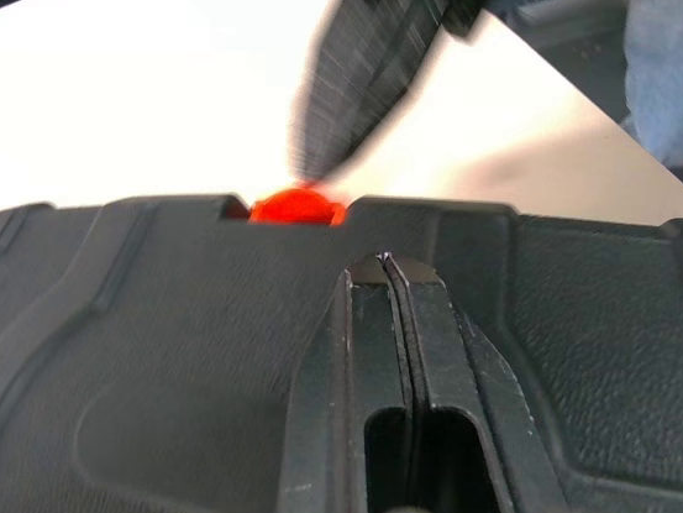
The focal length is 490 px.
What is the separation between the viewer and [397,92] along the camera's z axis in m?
0.135

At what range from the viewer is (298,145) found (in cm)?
14.9

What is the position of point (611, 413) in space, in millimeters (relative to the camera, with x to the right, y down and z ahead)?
(51, 30, 91)

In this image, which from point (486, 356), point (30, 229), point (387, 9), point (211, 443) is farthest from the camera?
point (30, 229)

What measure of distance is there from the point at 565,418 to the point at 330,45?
0.114 meters

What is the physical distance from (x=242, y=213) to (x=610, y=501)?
11.7 cm

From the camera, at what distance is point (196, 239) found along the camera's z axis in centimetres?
14.4

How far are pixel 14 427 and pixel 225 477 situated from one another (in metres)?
0.062

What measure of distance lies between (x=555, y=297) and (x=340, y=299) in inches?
2.21

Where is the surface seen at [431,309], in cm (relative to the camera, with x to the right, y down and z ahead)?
(1.4, 0.8, 7.7)

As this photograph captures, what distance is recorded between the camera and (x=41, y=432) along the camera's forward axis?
118 millimetres

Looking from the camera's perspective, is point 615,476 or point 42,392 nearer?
point 615,476

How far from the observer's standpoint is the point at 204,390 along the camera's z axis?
0.372 feet

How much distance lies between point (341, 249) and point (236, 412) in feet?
0.152

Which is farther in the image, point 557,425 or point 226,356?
point 226,356

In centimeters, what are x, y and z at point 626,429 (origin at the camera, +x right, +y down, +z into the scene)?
(5.2, 3.2, 8.8)

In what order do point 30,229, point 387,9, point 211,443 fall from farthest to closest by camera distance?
point 30,229 > point 387,9 > point 211,443

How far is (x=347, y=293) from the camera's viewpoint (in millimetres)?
78

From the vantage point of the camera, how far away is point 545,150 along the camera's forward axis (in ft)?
0.601

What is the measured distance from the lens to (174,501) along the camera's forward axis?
0.098 m

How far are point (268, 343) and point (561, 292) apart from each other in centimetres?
6.8

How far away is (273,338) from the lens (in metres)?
0.118

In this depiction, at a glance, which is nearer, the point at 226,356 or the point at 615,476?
the point at 615,476
